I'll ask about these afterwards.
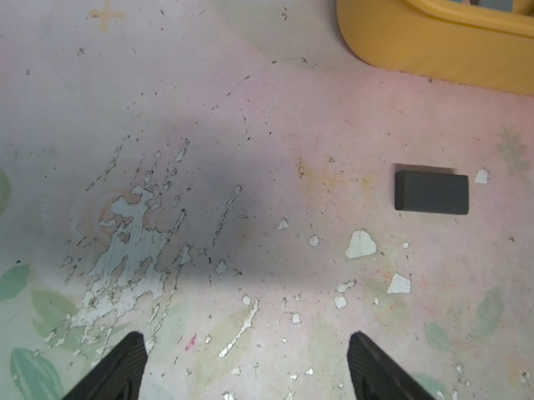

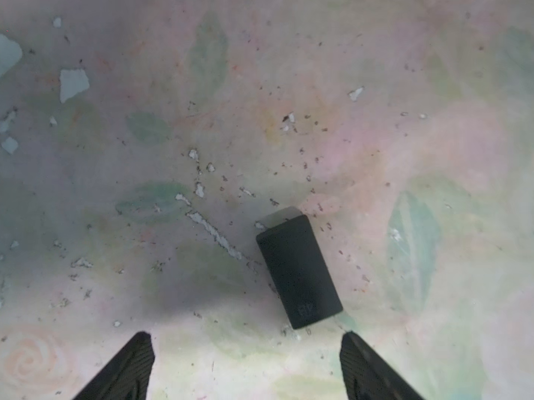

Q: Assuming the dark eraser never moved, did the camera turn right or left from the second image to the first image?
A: Left.
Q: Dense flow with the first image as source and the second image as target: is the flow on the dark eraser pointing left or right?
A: Left.
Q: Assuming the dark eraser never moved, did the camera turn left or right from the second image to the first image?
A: Left.
